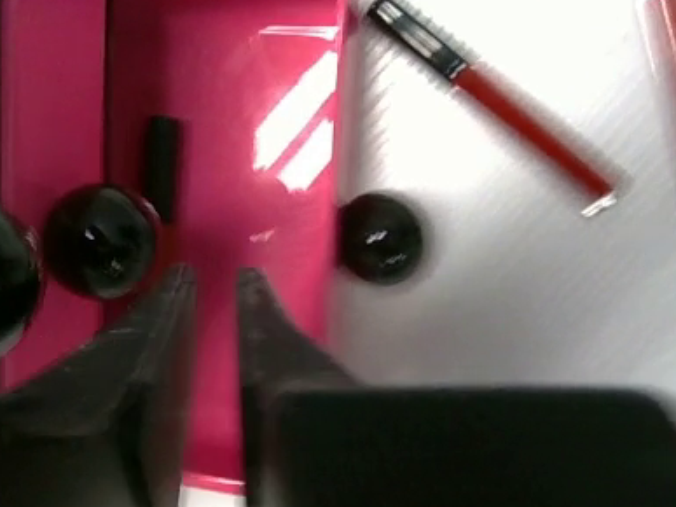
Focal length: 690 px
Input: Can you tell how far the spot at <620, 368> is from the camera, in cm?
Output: 25.2 centimetres.
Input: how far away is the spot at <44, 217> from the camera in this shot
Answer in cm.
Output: 16.2 centimetres.
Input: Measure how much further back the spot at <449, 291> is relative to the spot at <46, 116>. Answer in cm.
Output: 9.7 centimetres.
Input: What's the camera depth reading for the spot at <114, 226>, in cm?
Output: 16.3 centimetres.
